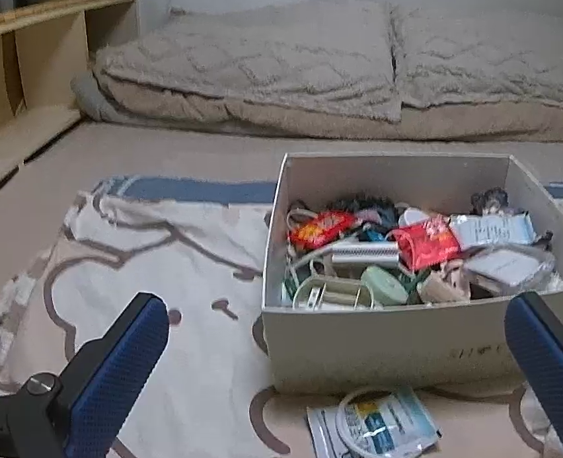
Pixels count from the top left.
Operator: Along the viewing direction, how far away is point x=20, y=32, in millimetres? Roughly is fine. Number only.
Robot: 846
Operator: Check which of the open grey box seen at x=437, y=337 and the cartoon-print sheet seen at x=179, y=258 is farther from the camera.
Robot: cartoon-print sheet
Operator: Give the depth of point x=71, y=3 relative to the camera. (in millimetres) Roughly is fine. Number only.
Robot: 762
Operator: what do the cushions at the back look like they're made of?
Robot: soft fabric
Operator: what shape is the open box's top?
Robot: rectangular
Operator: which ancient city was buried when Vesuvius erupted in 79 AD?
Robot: Pompeii was buried by that eruption, along with nearby Herculaneum.
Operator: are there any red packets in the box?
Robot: yes, red ones
Operator: How far does the camera sit from the pale green case seen at x=384, y=285, in millimetres? Roughly is fine. Number only.
Robot: 350
